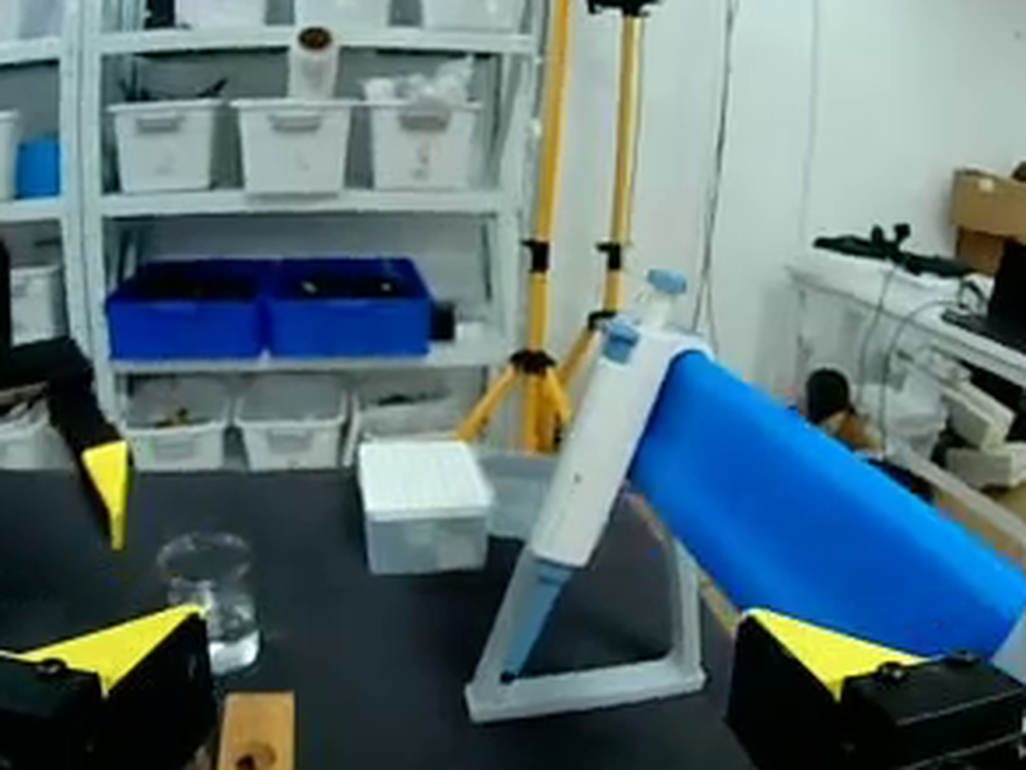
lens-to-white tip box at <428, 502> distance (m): 0.597
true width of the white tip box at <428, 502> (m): 0.103
